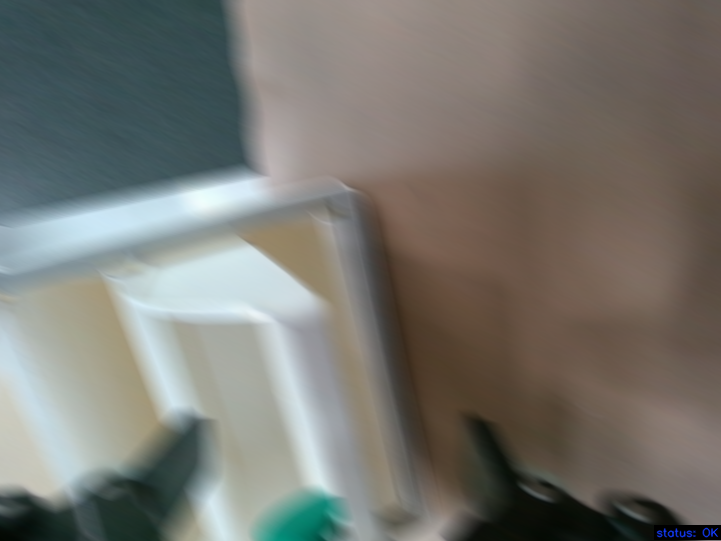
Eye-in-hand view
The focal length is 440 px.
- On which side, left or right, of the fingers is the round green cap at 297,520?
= left
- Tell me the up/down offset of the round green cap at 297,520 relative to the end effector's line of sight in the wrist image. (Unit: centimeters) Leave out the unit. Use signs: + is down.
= 4.9
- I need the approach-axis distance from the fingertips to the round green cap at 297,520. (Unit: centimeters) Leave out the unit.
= 2.4
